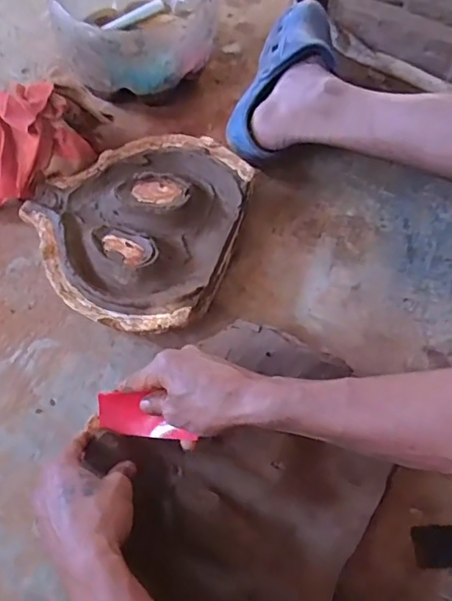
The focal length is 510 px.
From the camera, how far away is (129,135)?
0.790 metres

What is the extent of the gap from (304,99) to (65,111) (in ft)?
0.958

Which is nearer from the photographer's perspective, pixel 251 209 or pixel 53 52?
pixel 251 209

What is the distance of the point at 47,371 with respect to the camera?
0.565m

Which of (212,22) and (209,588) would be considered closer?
(209,588)

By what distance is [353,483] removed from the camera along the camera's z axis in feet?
1.592

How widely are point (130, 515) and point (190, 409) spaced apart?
0.097 meters

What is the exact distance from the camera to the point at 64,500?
361 millimetres

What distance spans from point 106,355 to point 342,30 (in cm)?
64.8

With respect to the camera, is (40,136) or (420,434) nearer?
(420,434)

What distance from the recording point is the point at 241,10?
0.935 meters

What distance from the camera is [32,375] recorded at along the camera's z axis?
0.562 m

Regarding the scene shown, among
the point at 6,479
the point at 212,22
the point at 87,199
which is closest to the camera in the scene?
the point at 6,479

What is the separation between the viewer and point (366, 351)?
24.12 inches

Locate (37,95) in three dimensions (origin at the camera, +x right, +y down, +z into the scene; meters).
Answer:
(-0.229, -0.243, 0.626)

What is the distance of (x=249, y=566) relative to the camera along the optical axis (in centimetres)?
42.7

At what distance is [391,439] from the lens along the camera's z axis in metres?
0.360

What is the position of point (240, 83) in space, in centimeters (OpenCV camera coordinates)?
(1.6, -32.2, 82.9)

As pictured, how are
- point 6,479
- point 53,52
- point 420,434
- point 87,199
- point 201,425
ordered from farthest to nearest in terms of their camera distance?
1. point 53,52
2. point 87,199
3. point 6,479
4. point 201,425
5. point 420,434

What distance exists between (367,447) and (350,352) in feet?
0.813

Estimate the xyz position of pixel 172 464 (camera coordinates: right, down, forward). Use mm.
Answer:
(-52, 159, 477)

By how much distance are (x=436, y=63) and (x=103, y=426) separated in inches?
27.69

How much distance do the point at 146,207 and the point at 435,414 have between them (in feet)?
1.329
